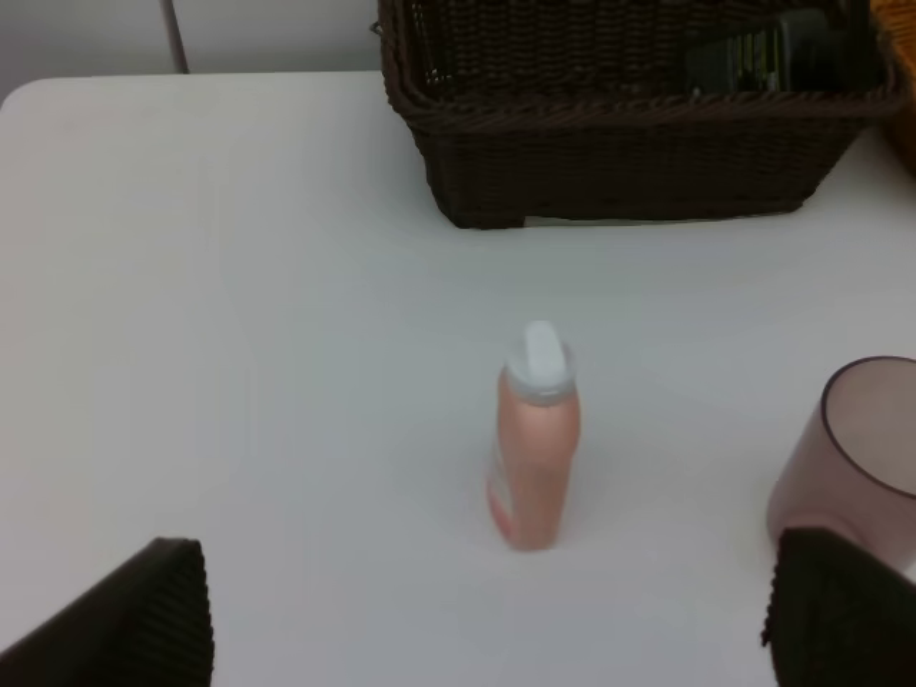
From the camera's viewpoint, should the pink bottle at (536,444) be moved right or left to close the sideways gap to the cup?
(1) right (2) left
1
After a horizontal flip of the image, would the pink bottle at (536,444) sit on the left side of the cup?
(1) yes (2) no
2
